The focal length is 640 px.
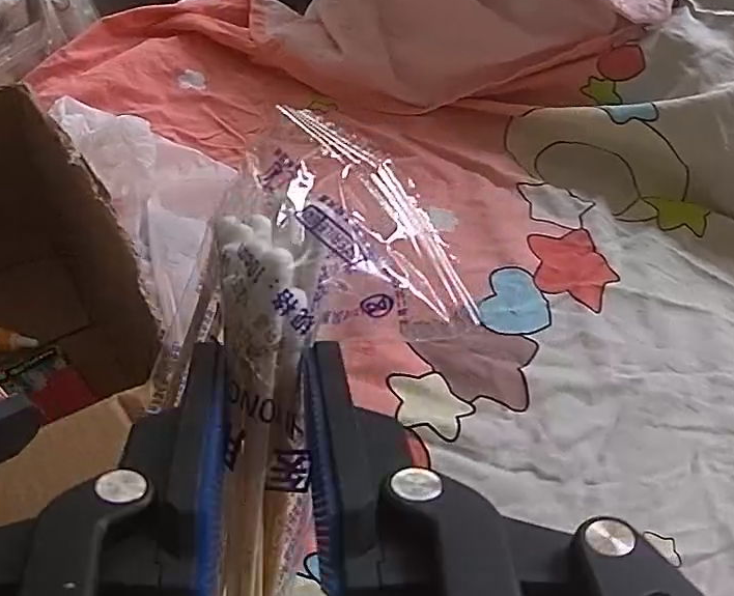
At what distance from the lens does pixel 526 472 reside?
1.251 feet

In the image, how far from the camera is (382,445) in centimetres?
9.0

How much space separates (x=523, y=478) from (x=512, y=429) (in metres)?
0.035

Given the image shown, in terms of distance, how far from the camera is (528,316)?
18.15 inches

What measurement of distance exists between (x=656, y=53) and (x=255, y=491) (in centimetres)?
57.5

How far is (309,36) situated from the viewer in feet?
1.962

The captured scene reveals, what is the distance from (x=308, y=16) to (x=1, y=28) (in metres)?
0.321

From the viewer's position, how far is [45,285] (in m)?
0.422

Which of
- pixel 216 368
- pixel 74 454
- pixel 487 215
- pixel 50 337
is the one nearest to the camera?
pixel 216 368

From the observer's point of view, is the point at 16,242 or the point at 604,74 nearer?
the point at 16,242

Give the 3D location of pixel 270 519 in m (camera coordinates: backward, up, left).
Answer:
(-0.116, -0.043, 0.017)

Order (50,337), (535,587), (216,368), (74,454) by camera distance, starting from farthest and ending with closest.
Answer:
1. (50,337)
2. (74,454)
3. (216,368)
4. (535,587)

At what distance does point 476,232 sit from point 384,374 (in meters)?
0.158

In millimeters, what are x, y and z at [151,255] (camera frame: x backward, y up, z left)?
(-446, 29, 156)

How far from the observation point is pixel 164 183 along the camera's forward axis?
0.491 metres

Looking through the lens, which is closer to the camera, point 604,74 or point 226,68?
point 604,74

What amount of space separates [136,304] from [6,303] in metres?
0.210

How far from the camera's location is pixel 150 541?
72 mm

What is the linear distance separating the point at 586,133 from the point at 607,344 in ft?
0.702

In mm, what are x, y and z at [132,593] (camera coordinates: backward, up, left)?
(-65, -35, 25)

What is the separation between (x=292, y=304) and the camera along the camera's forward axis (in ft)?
0.354

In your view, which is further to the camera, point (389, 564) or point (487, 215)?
point (487, 215)

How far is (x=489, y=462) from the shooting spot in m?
0.384
